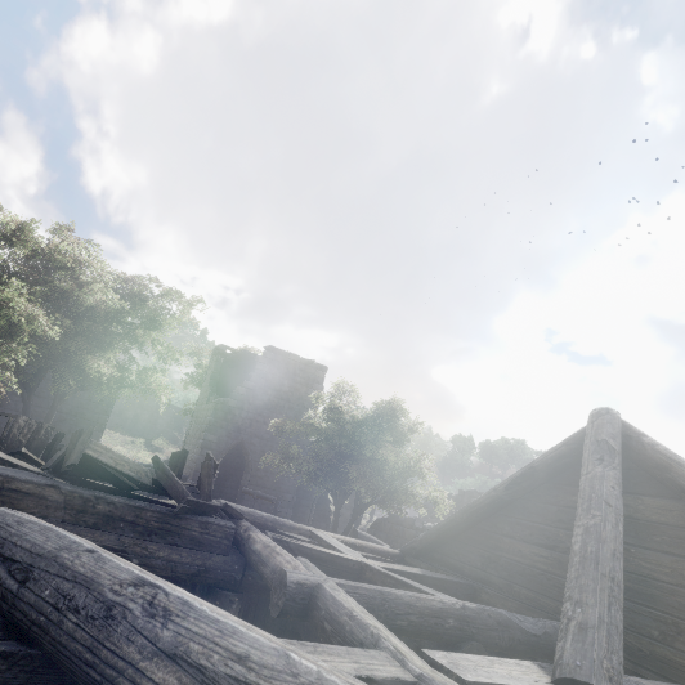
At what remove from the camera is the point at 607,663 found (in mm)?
2972

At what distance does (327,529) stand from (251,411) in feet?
37.4

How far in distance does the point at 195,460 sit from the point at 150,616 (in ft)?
70.4

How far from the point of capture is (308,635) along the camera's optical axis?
844 centimetres

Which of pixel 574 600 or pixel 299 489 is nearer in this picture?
pixel 574 600

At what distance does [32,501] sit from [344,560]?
14.5 feet

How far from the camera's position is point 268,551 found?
490 cm

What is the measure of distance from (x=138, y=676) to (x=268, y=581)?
11.8 feet

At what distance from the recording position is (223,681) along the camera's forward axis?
119cm

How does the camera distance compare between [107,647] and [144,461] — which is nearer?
[107,647]

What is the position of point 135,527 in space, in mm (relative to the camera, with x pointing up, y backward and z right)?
(-2475, -5193, -2750)

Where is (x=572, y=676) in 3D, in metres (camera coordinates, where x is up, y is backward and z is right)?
(-2.43, -2.90, 1.66)

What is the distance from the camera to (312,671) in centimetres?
121

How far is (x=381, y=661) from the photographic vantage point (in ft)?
8.34

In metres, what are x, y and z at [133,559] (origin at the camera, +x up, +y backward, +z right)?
(-2.85, -5.07, -2.73)

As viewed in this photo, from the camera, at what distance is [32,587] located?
1.67 metres

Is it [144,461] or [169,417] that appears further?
[169,417]

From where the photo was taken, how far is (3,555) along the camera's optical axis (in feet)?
6.17

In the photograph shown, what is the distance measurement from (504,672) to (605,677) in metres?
0.69

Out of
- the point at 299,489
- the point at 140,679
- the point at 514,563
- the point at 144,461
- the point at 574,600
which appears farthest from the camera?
the point at 144,461

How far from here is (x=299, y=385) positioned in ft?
80.4

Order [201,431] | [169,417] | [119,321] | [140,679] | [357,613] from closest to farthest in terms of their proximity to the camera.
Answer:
[140,679], [357,613], [119,321], [201,431], [169,417]

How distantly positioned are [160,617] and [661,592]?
6467 millimetres
